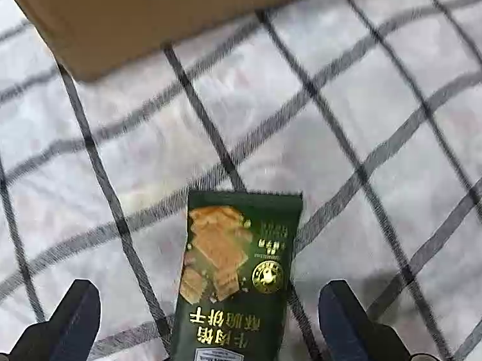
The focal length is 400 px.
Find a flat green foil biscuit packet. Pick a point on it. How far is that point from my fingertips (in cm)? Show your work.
Where the fingertips would meet: at (208, 288), depth: about 13.1 cm
Flat green foil biscuit packet: at (237, 288), depth: about 16.5 cm
Forward = object depth - fingertip depth = 16.5 - 13.1 = 3.4 cm
Right of the fingertips: about 1.2 cm
Down from the fingertips: about 1.0 cm
Straight-line distance = sqrt(forward^2 + right^2 + down^2) = sqrt(3.4^2 + 1.2^2 + 1.0^2) = 3.7 cm
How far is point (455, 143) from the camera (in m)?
0.18
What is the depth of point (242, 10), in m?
0.20
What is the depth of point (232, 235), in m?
0.17
